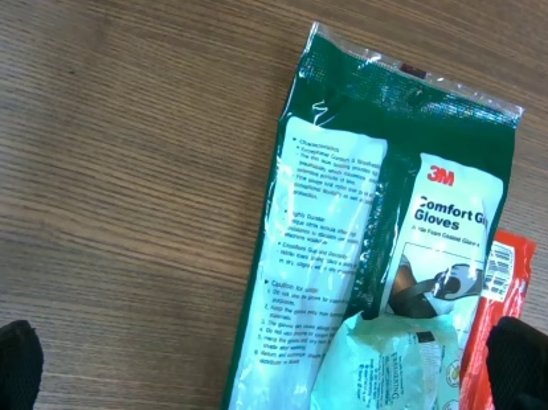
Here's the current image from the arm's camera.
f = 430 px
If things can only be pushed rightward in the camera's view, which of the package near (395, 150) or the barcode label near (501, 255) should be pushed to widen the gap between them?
The barcode label.
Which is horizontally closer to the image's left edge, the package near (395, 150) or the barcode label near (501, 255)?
The package.
